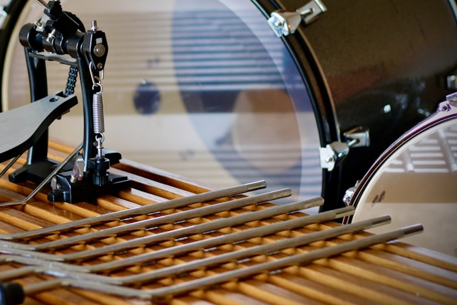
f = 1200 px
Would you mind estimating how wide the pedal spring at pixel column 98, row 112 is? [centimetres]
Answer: ~1.5 cm
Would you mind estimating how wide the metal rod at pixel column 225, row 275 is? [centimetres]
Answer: ~0.9 cm
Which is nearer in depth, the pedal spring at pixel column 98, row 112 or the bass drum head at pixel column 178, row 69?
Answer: the pedal spring
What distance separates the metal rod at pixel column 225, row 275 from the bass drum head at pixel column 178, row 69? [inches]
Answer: ~32.4 in
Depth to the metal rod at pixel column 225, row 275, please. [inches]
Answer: ~49.2 in
